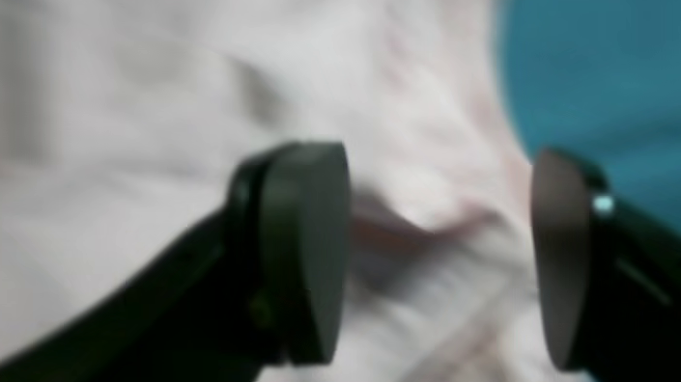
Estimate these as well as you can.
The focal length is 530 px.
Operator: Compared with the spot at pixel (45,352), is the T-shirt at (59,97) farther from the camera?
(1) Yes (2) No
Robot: 1
